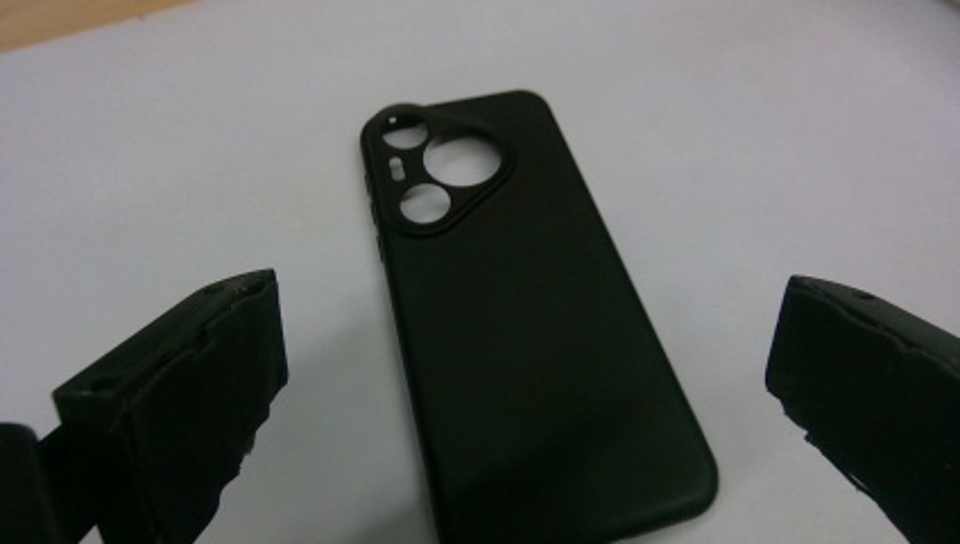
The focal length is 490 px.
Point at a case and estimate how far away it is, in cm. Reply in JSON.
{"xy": [533, 329], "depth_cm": 14.9}
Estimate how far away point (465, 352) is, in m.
0.146
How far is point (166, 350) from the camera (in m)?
0.063
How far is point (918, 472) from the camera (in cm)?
6.5
